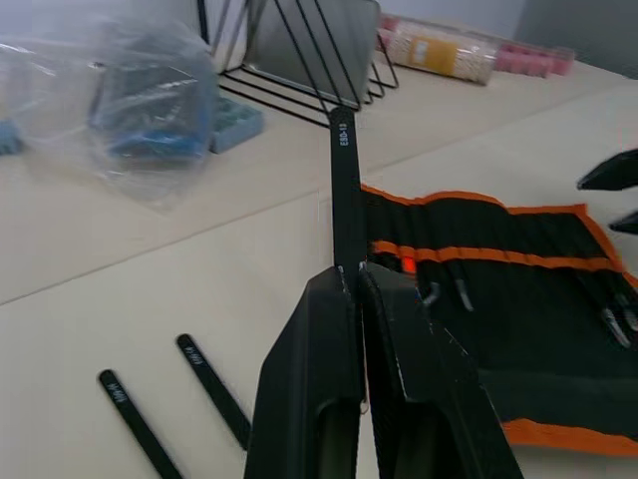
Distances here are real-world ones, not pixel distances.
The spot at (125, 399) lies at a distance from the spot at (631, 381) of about 26.5 cm.
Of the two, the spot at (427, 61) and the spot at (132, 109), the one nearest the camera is the spot at (132, 109).
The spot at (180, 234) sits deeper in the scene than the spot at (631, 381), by 8.8 cm.
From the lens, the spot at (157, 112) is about 34.4 cm away.
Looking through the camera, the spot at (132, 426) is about 18.4 cm away.
